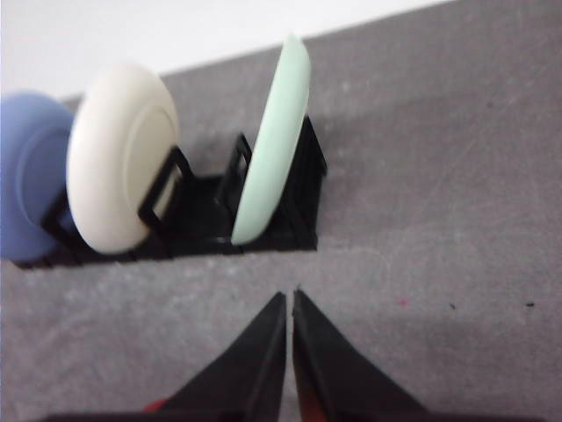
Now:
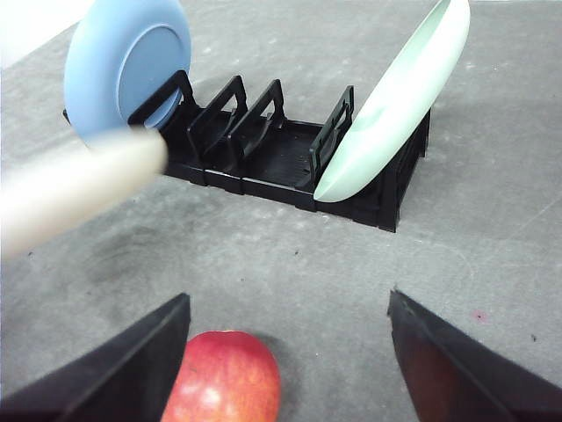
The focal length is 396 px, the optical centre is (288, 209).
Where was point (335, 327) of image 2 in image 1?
hidden
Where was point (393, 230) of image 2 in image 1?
[314, 249]
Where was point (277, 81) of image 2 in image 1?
[175, 146]
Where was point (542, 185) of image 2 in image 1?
[427, 171]
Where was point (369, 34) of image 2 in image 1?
[256, 82]
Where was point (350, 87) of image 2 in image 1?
[241, 134]
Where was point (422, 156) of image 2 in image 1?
[324, 175]
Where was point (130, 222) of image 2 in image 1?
[68, 320]
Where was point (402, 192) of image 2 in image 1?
[312, 212]
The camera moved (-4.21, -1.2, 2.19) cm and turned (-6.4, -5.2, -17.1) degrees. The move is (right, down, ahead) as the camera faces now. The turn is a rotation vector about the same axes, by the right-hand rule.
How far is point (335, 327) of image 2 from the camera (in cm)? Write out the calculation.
Match in image 1: hidden, so can't triangulate
Estimated depth ≈ 31.6 cm
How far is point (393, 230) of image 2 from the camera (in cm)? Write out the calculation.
Match in image 1: (314, 249)
Lens distortion: small
Corrected for the turn = (314, 249) rotated by (6.4, 5.2, 17.1) degrees = (343, 217)
Shift in x = 343 − 393 = -50 px
Pixels from centre = 343 − 288 = 55 px
Depth = (focal length × move right − pixels from centre × move ahead) / shift = (396 × (-4.21) − 55 × 2.19) / (-50) = (-1667.16 − 120.45) / (-50) = -1787.61 / (-50) = 35.8 cm
